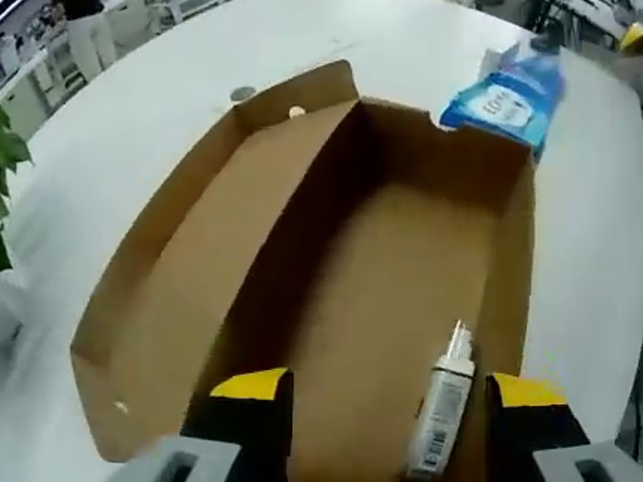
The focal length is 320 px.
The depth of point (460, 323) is 9 in.
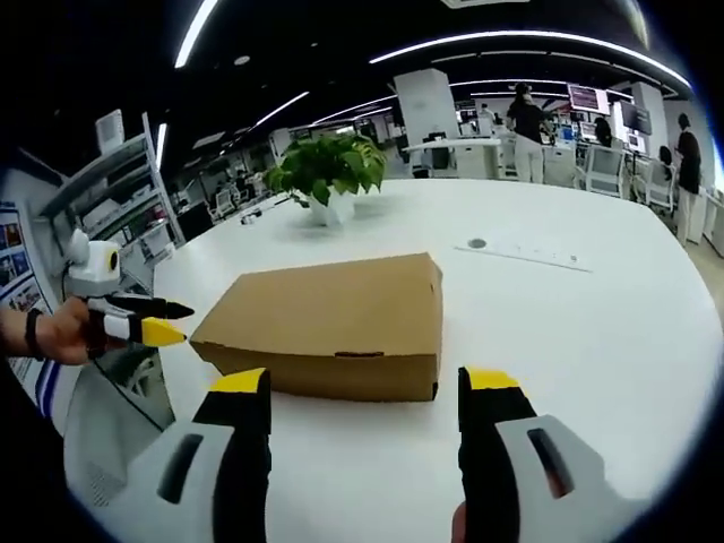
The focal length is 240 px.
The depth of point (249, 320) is 10 in.
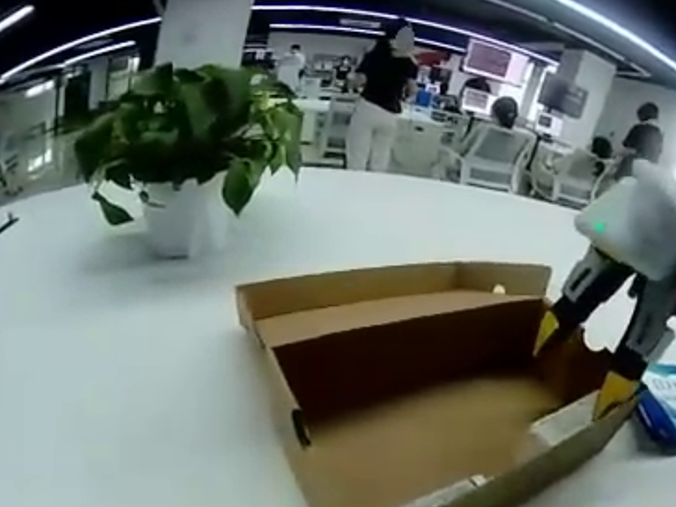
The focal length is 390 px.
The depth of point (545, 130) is 129 in.
